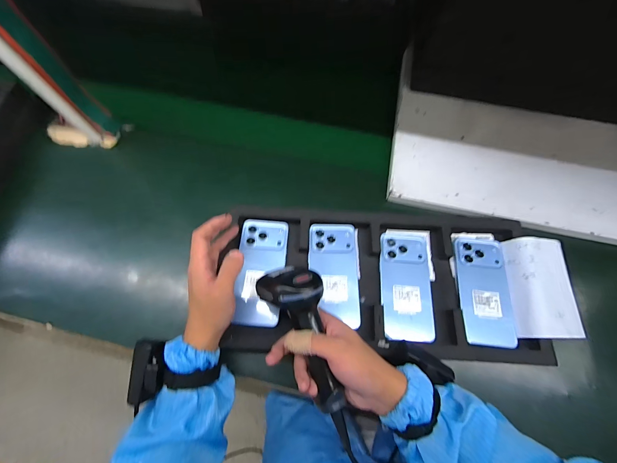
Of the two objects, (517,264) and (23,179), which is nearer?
(517,264)

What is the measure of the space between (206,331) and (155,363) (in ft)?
0.221

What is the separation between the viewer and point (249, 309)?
39.5cm

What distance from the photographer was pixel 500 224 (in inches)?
17.52

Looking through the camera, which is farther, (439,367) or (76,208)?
(76,208)

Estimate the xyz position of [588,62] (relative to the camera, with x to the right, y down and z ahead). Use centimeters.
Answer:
(56.3, -33.8, 55.5)

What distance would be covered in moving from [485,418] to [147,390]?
36.9 centimetres

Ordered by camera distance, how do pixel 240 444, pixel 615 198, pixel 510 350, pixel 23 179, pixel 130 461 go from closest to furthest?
1. pixel 130 461
2. pixel 510 350
3. pixel 615 198
4. pixel 23 179
5. pixel 240 444

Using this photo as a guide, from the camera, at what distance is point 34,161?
50.8 centimetres

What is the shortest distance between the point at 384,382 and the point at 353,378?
0.108 ft

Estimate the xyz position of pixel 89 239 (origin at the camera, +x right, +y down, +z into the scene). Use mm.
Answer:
(-362, 14, 456)

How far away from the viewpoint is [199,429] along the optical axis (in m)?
0.300

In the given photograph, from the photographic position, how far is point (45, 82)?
421mm

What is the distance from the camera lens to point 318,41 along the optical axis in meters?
0.665

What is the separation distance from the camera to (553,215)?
45.1 cm

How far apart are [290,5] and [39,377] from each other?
1475 millimetres

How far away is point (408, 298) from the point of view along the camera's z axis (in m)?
0.413

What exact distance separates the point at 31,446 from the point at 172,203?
1.127 metres

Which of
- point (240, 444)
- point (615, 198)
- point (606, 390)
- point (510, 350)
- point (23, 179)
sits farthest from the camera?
point (240, 444)

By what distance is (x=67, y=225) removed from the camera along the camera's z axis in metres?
0.465

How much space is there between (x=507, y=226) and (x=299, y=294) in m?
0.363

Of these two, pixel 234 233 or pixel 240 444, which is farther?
pixel 240 444

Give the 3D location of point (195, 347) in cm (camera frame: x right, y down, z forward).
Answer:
(-12.9, 13.2, 31.5)
